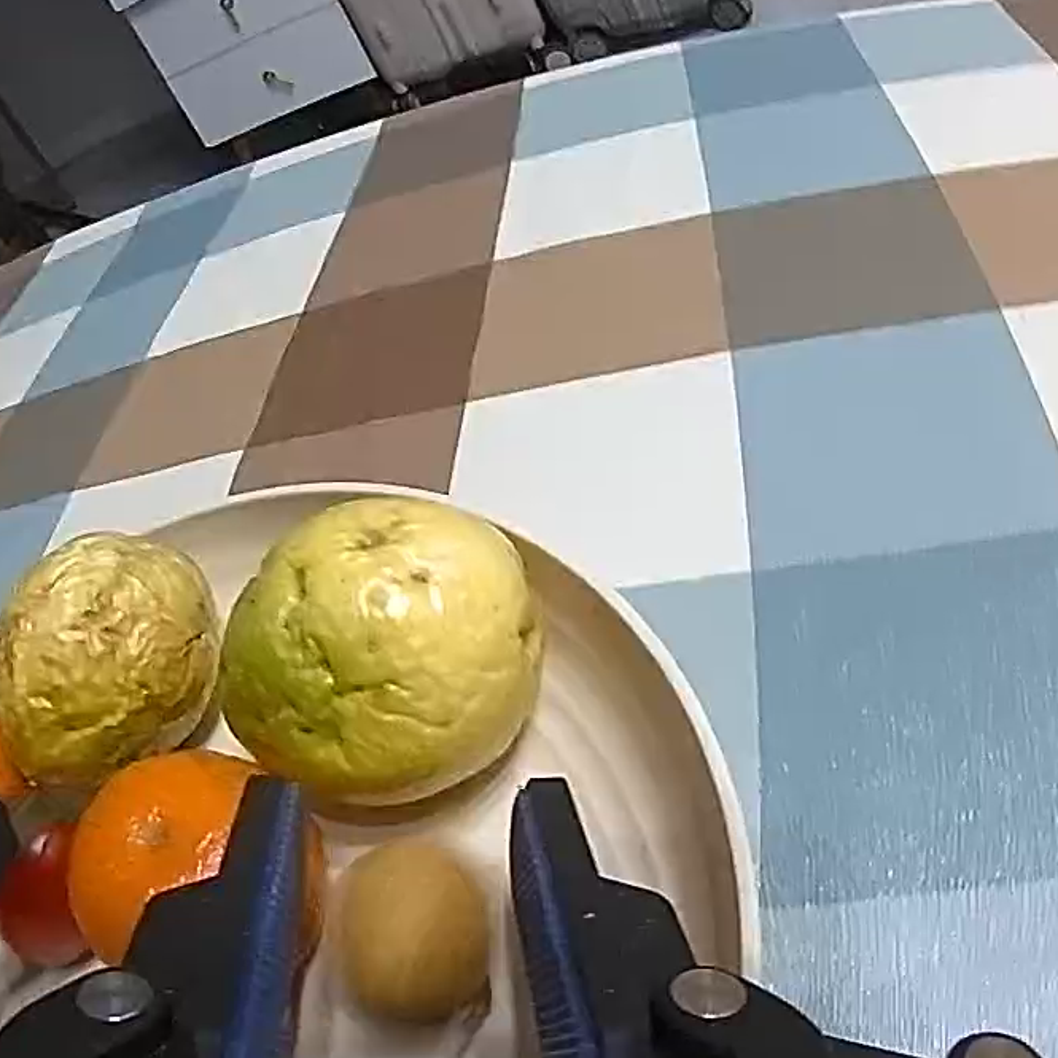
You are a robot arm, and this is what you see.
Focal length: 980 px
Question: To drag the yellowish fruit at (x=406, y=914) away from the red tomato at (x=35, y=920), should I pull it leftward in the picture?
Answer: no

Question: In the camera view, does sliding the red tomato at (x=35, y=920) toward the yellowish fruit at (x=406, y=914) mean moving it left or right?
Answer: right

